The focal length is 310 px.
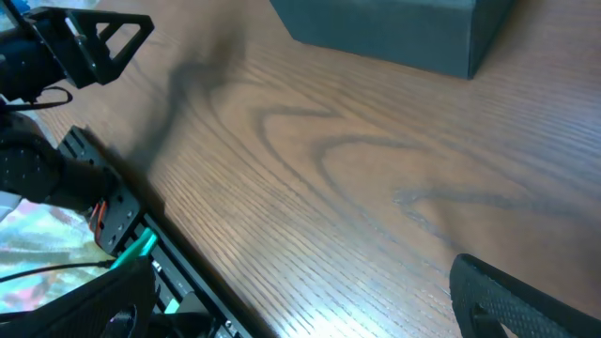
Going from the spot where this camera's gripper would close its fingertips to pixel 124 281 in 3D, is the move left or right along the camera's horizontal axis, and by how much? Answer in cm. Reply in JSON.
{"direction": "left", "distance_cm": 4.5}

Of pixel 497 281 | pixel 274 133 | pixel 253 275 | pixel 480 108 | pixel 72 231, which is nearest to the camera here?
pixel 497 281

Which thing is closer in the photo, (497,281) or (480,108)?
(497,281)

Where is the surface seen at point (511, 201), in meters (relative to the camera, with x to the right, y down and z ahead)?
(0.153, 0.024, 0.216)

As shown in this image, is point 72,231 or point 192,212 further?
point 72,231

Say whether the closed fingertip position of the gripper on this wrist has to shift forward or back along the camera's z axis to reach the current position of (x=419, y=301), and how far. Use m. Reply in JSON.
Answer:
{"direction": "forward", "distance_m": 0.126}

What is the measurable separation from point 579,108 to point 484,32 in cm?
8.7

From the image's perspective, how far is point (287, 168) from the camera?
1.036 ft

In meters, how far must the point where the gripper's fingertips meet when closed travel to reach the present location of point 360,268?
0.168

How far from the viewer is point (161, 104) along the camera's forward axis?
46.4 cm

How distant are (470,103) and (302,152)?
15.6cm

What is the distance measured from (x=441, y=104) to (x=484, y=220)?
10.4 cm

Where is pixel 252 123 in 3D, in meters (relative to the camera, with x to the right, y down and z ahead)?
(-0.054, -0.052, 0.362)

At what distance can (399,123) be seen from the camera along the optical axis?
0.277 meters

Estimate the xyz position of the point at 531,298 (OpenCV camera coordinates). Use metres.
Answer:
(0.053, 0.030, 0.068)

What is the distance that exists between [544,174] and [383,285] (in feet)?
0.460

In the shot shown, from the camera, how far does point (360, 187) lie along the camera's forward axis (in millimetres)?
272

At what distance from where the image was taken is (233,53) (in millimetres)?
427

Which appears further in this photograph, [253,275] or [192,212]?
[192,212]

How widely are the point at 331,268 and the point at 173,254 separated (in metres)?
0.174

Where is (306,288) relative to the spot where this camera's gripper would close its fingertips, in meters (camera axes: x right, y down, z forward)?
(0.008, 0.069, 0.167)

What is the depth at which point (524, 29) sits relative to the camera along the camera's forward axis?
25.5 centimetres

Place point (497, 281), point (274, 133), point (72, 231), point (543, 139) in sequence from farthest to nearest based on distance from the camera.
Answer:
point (72, 231) → point (274, 133) → point (543, 139) → point (497, 281)

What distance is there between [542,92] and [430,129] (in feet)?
0.273

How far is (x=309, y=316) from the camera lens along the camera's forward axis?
0.252 meters

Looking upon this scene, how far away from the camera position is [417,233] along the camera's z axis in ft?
0.778

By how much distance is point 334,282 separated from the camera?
253 mm
